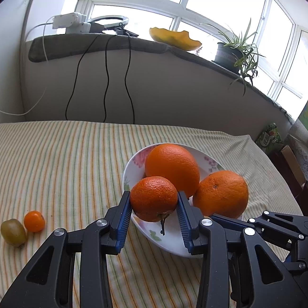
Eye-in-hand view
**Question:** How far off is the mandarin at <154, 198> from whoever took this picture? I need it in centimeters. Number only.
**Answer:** 9.5

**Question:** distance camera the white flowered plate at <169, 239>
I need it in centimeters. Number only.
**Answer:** 13.3

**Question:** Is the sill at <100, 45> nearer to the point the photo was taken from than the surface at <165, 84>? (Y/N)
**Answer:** Y

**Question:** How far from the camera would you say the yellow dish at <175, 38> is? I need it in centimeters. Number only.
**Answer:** 33.5

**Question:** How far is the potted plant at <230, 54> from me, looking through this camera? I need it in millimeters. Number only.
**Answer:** 424

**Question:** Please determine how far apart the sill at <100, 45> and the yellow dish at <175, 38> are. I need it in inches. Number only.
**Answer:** 8.6

